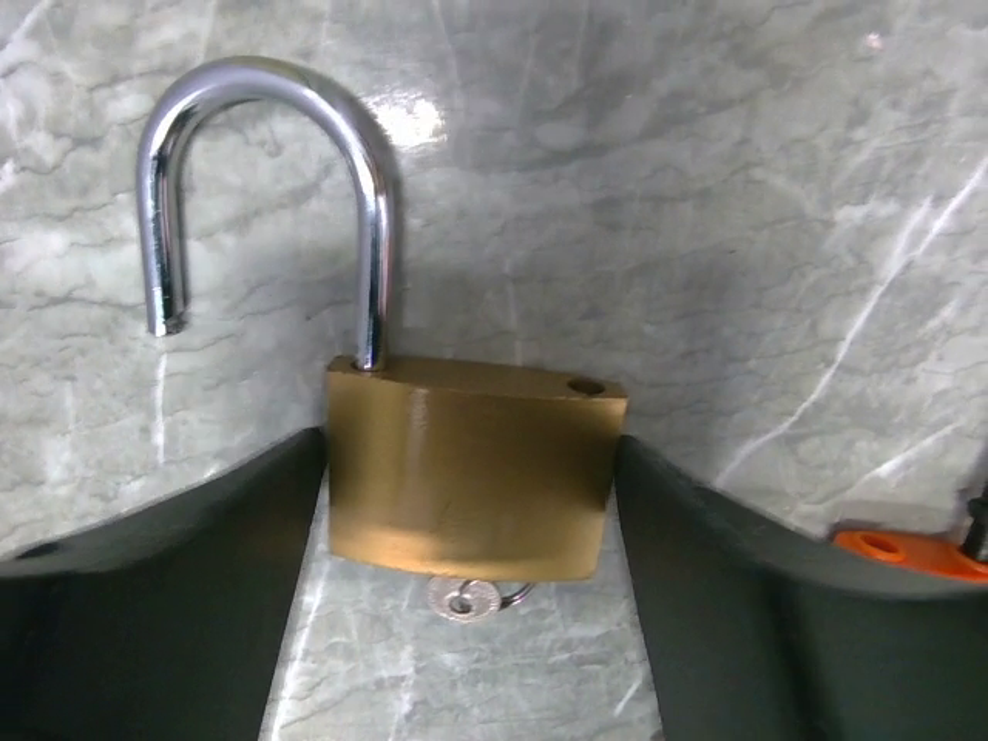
(1) How much does the wrist need to advance for the fingertips to be even with the shackle @ x=224, y=84?
(A) 1.6 in
(B) 0.9 in
Solution: (A)
(2) Which way is the shackle @ x=224, y=84, left or right of the gripper jaws?
(A) right
(B) left
Solution: (B)
